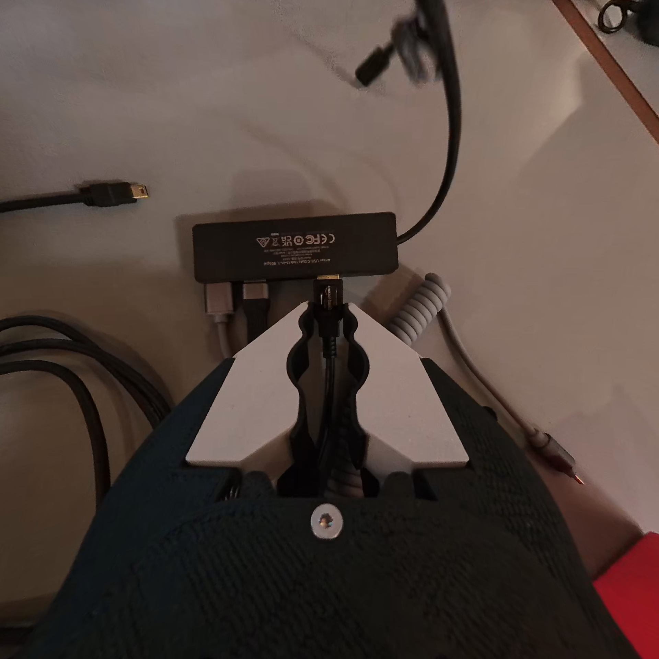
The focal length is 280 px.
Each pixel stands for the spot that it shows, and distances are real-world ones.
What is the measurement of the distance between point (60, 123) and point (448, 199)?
9.66 inches

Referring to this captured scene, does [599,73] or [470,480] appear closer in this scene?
[470,480]

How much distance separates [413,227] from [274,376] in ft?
0.44

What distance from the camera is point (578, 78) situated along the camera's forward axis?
9.08 inches

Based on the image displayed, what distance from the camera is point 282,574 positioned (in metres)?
0.04

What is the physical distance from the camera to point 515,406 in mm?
166

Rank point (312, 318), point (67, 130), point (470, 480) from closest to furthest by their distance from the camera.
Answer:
point (470, 480)
point (312, 318)
point (67, 130)

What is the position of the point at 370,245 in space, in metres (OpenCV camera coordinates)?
(0.022, -0.045, 0.149)

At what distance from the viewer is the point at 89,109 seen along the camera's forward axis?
0.17m

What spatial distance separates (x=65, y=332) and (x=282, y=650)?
0.549ft

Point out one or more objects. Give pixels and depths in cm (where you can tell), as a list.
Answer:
- black hub (295, 246): 14.7 cm
- grey coiled cable (419, 310)
- loose black plug (114, 194): 15.3 cm
- black USB plug (328, 294): 14.6 cm

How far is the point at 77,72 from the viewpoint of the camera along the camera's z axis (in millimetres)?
173

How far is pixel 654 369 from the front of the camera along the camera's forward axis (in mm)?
183

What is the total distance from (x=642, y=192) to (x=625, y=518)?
233 mm

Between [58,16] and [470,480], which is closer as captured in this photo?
[470,480]

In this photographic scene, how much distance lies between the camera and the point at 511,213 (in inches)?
7.66

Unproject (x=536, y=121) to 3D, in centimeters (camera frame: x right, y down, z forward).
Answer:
(16.1, -16.2, 21.5)

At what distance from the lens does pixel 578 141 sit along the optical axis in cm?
21.6
